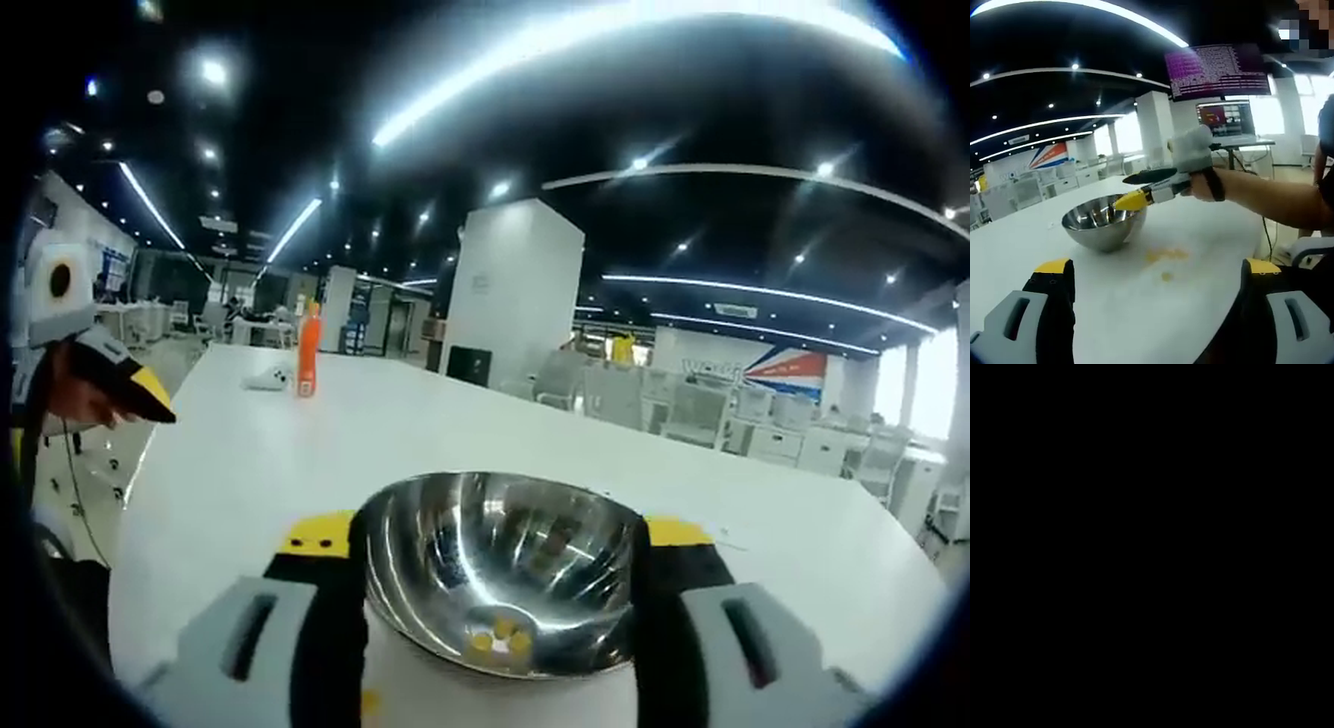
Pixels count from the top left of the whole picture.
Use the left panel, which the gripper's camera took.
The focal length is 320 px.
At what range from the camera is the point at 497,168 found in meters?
2.887

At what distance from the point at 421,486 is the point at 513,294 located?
298.6 centimetres

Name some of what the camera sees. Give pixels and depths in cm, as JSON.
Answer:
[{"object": "bowl", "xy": [500, 560], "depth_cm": 20.8}, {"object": "orange bottle", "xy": [308, 347], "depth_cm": 67.5}]

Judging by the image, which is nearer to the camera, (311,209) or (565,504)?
(565,504)

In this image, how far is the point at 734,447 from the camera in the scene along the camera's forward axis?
1.834 metres

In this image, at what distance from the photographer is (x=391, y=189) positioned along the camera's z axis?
3482 mm

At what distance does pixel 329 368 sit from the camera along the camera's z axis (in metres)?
1.207

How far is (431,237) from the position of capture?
15.735 ft

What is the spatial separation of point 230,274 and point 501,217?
21.983ft

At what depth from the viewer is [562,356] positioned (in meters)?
2.545

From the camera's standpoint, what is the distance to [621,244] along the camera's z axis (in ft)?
13.095

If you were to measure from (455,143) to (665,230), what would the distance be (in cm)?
266.3

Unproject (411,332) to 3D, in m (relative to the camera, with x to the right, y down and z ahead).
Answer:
(-1.781, -0.702, 6.334)

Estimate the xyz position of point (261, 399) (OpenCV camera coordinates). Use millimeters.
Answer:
(-547, 74, 587)

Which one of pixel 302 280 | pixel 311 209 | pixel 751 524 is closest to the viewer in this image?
pixel 751 524

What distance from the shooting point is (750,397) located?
1.728 m

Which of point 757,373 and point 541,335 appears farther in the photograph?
point 757,373

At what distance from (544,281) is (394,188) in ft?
7.365
